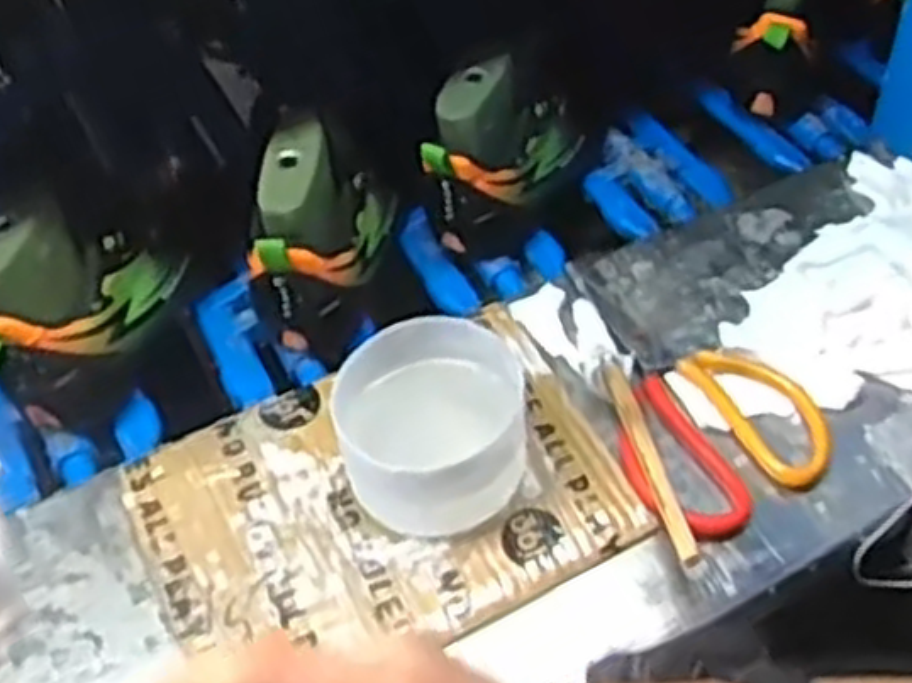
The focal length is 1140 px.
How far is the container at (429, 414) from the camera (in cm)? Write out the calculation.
Edges: (429, 316), (429, 540)
Real span ≈ 11.5 cm
Apparent span = 540 − 316 = 224 px
Depth = focal length × real span / apparent span = 1140 × 11.5 / 224 = 58.5 cm
